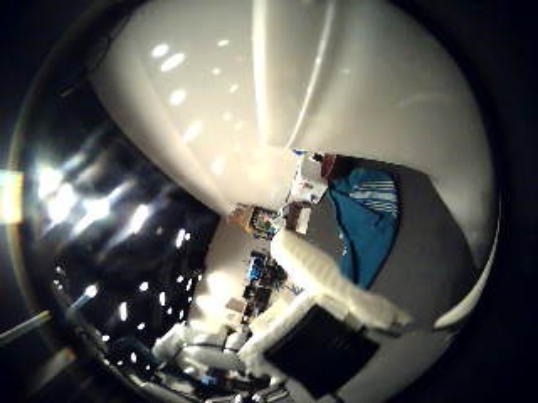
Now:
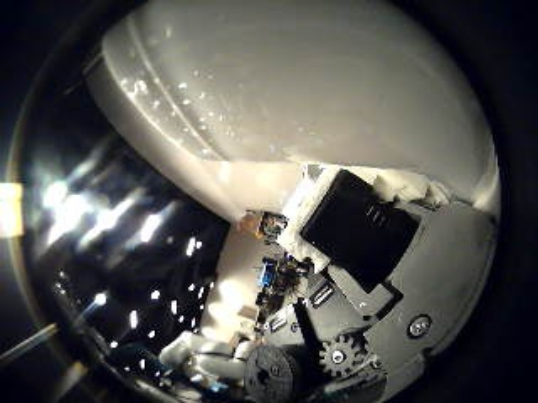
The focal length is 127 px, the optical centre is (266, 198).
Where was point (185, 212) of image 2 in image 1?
[175, 202]
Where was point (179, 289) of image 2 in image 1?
[167, 281]
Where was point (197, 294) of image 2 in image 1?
[185, 286]
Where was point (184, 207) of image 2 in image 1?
[174, 197]
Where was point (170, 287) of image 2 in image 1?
[159, 279]
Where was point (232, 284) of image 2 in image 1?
[220, 276]
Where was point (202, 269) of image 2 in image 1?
[191, 261]
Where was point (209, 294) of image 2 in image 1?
[197, 286]
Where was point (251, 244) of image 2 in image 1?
[240, 237]
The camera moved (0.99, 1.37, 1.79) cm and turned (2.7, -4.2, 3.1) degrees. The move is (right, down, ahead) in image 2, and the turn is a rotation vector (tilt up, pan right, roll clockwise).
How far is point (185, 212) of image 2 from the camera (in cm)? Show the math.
Match in image 1: (175, 202)
Lens distortion: too large to triangulate
Depth ≈ 356.8 cm
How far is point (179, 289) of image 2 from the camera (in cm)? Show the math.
Match in image 1: (167, 281)
Lens distortion: too large to triangulate
Depth ≈ 325.2 cm
